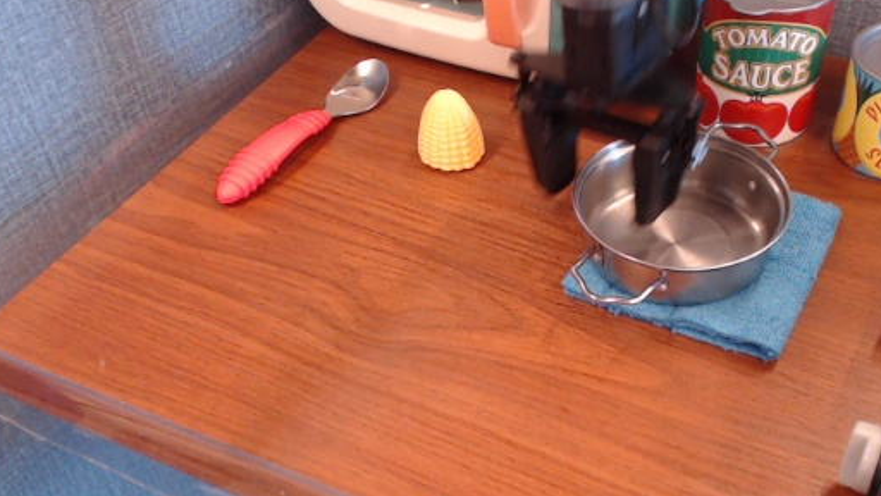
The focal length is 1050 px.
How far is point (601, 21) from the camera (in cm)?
44.3
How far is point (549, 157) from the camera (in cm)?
51.0
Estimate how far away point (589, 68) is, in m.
0.462
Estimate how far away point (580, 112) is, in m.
0.489
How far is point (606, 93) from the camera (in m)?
0.464
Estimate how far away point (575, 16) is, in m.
0.451
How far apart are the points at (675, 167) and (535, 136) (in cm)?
6.8
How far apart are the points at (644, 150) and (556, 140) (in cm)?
6.1
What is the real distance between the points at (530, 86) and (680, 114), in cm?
7.7
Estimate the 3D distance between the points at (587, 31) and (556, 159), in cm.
8.0
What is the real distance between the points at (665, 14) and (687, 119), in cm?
5.4
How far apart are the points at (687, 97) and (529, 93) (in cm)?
8.2
